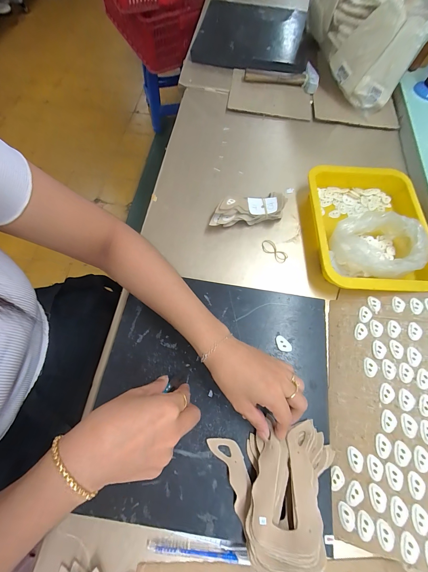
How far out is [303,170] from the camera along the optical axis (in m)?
0.485

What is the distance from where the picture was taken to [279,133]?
55.3 cm

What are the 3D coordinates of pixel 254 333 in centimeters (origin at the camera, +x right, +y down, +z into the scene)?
(6.0, 7.0, 35.3)

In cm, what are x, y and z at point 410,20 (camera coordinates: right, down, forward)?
(39.5, -53.2, 48.2)

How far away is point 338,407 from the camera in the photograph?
33.4cm

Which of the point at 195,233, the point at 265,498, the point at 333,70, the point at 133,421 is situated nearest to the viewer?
the point at 133,421

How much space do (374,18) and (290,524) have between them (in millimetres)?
868

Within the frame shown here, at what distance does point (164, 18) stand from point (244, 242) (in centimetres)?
109.6

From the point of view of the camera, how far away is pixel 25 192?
0.711ft

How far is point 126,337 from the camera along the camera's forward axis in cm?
34.3

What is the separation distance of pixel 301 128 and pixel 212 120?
21.9cm

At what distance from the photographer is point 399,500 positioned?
0.280 metres

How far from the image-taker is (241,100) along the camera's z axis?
2.092ft

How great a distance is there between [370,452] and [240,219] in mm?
390

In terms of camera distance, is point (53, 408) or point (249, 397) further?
point (53, 408)

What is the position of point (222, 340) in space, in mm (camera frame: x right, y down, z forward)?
(10, 64, 284)

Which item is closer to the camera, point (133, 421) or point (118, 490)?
point (133, 421)

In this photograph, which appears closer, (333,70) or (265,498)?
(265,498)

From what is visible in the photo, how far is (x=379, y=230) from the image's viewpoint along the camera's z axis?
16.91 inches

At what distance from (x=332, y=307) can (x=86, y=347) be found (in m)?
0.403

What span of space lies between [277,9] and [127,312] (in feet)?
3.286

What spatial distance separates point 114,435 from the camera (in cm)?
20.3

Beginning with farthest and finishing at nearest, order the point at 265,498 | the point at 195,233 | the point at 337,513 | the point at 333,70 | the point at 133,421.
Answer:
1. the point at 333,70
2. the point at 195,233
3. the point at 337,513
4. the point at 265,498
5. the point at 133,421
